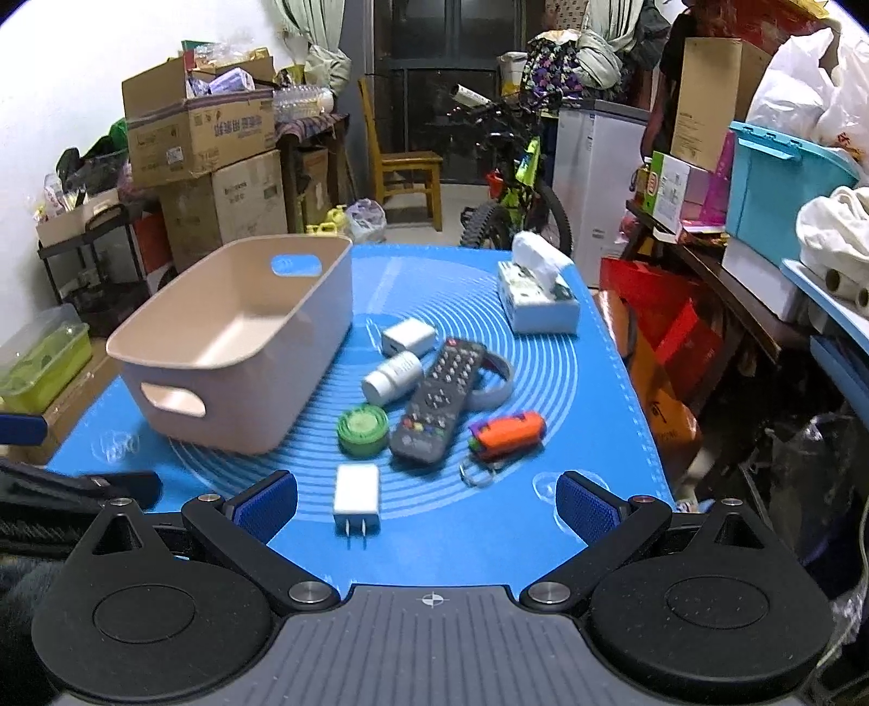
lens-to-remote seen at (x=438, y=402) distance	38.0 cm
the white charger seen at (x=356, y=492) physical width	3.7 cm
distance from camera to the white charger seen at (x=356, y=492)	30.4 cm
